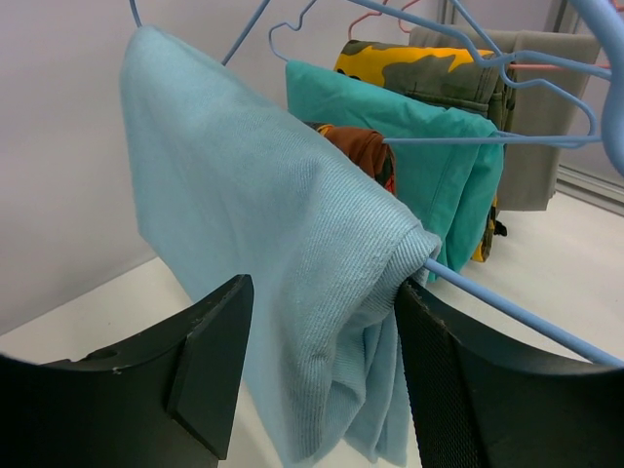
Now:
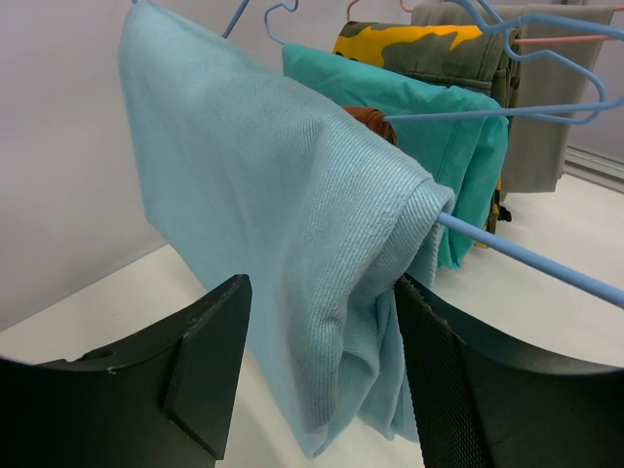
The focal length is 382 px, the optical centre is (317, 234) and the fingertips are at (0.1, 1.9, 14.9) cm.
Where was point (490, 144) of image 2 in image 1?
[487, 164]
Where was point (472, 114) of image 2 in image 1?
[468, 140]
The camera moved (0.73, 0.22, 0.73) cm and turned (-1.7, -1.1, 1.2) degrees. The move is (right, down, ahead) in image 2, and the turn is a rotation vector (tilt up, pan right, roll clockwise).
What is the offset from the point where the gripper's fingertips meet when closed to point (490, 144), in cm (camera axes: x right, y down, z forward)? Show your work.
In image 1: (487, 164)
Lens distortion: small
Corrected for the turn = (487, 164) rotated by (1.7, 1.1, -1.2) degrees = (495, 148)
Shift in x = 495 − 490 = 5 px, too small to triangulate
Estimated depth ≈ 33.5 cm
Right of the camera ≈ 15.4 cm
Down from the camera ≈ -8.0 cm
Offset = (right, down, depth) − fingertips = (15.4, -8.0, 33.5) − (0.1, 1.9, 14.9) = (15.3, -9.9, 18.6) cm
Would the fingertips close on that exact spot? no
